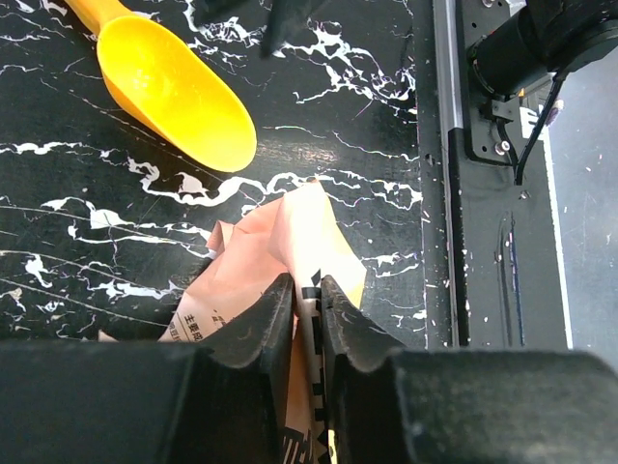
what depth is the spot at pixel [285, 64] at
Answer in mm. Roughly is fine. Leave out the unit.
320
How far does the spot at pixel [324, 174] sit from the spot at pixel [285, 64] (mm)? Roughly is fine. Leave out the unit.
101
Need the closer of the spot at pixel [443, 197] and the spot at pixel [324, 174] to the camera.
spot at pixel [324, 174]
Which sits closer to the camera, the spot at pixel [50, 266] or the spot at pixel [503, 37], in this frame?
spot at pixel [50, 266]
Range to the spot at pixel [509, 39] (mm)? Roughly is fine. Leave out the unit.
340
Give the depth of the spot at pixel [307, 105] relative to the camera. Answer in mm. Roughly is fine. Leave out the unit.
320
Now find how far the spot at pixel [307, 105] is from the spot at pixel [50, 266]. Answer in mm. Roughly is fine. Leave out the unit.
224
